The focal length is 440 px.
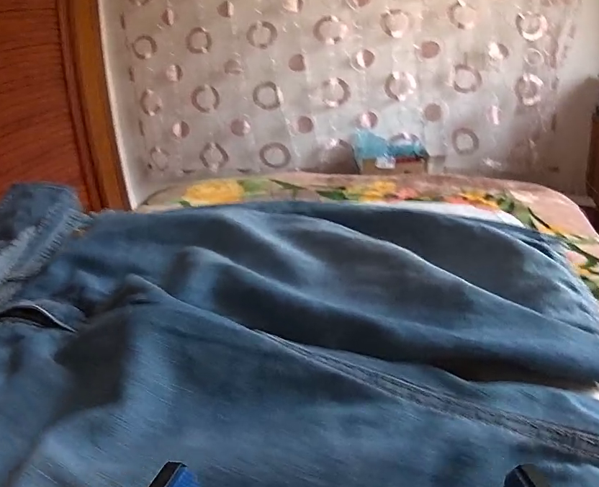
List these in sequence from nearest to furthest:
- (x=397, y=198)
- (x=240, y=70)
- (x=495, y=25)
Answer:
(x=397, y=198) < (x=495, y=25) < (x=240, y=70)

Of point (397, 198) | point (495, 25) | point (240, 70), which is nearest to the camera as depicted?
point (397, 198)

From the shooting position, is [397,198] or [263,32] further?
[263,32]

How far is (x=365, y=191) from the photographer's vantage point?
1273 millimetres

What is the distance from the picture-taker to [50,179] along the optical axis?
119.8 cm

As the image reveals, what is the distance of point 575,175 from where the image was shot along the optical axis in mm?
1755

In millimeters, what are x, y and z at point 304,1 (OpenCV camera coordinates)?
(-11, -1105, 1815)

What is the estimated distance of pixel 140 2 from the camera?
1.93 meters

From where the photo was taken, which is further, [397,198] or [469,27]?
[469,27]

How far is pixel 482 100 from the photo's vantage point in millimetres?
1780

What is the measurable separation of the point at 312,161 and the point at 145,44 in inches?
41.52

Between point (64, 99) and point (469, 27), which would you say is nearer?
point (64, 99)

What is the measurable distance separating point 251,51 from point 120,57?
70.3 centimetres

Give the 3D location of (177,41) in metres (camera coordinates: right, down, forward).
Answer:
(-0.600, -1.010, 1.987)

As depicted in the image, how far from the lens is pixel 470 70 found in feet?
5.75

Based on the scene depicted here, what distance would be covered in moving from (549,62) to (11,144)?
6.459 feet

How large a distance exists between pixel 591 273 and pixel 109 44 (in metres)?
2.31

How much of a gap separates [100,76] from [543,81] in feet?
6.85

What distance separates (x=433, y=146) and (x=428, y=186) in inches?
28.19

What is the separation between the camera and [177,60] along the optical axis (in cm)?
202.4

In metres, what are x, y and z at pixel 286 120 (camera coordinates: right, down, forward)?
(-0.067, -0.575, 2.040)

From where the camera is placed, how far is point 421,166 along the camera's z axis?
1.79 metres

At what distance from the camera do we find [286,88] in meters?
1.99
